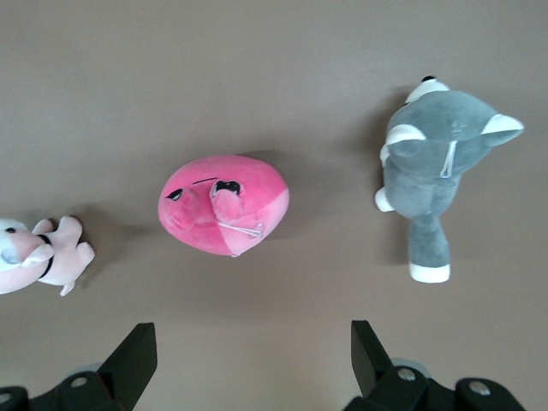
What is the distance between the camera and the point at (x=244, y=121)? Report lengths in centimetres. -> 52.9 centimetres
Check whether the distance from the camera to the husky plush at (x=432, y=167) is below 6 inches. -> no
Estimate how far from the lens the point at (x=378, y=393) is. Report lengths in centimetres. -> 9.6 centimetres
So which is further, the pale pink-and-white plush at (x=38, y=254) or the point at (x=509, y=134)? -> the pale pink-and-white plush at (x=38, y=254)
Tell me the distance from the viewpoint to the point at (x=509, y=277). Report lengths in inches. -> 22.1 inches
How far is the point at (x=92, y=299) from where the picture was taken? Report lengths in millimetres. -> 650 millimetres
